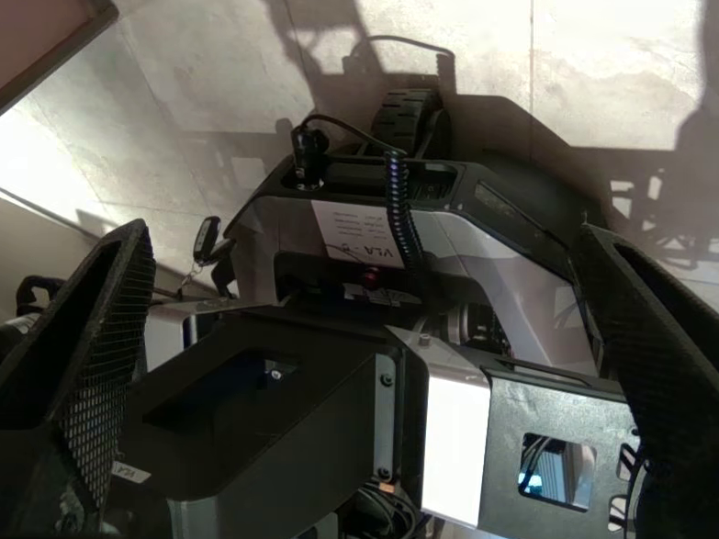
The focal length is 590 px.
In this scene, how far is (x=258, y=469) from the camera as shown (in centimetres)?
37.4

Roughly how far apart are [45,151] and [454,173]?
0.989 meters

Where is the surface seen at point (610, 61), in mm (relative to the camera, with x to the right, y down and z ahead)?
(277, -231, 675)

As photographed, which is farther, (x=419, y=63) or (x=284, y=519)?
(x=419, y=63)

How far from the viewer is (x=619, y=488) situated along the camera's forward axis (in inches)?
18.38

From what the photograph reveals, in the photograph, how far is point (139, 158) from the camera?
3.677 feet

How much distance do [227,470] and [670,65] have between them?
0.613 meters

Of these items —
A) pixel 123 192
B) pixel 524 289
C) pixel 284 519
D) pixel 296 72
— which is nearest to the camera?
pixel 284 519

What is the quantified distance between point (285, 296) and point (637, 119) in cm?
48.2

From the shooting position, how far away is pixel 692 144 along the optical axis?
2.334 feet

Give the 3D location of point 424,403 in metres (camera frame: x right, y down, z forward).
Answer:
(0.054, 0.114, 0.511)

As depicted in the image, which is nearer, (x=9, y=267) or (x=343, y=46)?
(x=343, y=46)

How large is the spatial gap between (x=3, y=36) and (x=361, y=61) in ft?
1.530

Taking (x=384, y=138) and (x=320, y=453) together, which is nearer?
(x=320, y=453)

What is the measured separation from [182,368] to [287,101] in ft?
1.714

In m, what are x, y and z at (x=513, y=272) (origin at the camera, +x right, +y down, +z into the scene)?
(0.155, 0.002, 0.615)

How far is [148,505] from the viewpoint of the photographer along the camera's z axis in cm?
33.1

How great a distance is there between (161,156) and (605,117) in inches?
29.82

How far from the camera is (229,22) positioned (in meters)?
0.820

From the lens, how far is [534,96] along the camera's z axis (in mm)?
738

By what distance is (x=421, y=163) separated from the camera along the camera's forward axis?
64.1cm

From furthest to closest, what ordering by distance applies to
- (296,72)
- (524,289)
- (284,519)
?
1. (296,72)
2. (524,289)
3. (284,519)

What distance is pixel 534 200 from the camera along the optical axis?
27.57 inches
